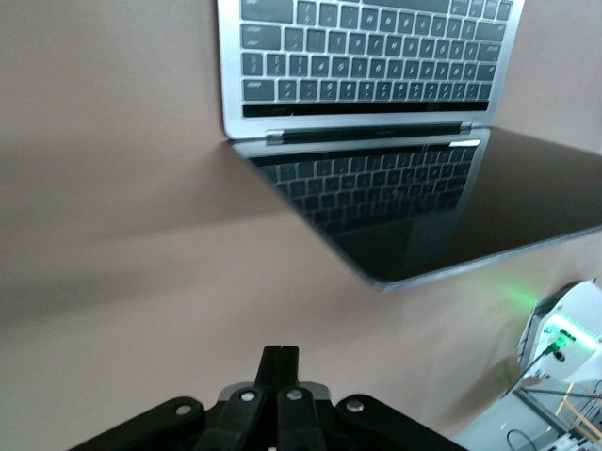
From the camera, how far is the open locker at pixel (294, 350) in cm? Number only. not in this picture
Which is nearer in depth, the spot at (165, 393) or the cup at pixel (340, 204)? cup not visible
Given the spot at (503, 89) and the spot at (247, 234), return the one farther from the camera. spot at (503, 89)
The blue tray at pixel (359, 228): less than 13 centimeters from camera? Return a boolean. not in this picture
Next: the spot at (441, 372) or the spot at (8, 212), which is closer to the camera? spot at (8, 212)
